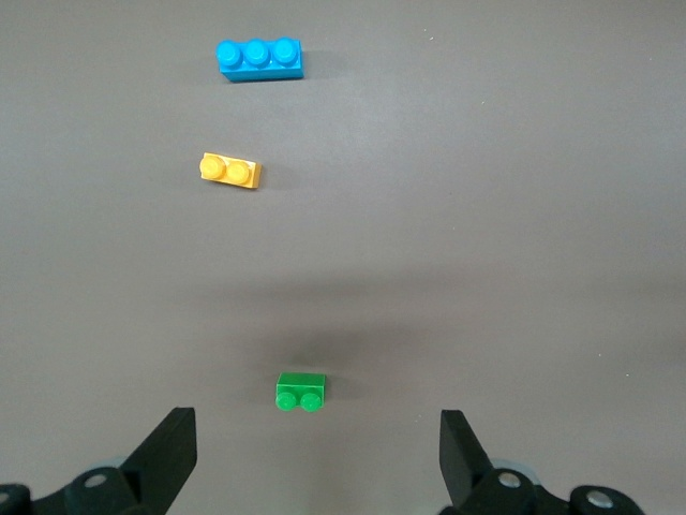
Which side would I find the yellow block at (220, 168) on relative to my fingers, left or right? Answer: left
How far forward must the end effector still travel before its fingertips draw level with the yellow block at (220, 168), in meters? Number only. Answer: 0.329
